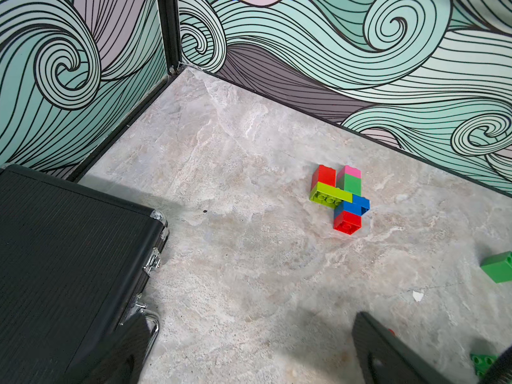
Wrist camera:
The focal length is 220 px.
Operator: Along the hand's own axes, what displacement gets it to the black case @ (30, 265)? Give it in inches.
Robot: left: 8.7, then down: 2.7, then forward: 4.0
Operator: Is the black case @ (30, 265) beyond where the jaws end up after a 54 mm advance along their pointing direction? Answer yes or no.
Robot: Yes
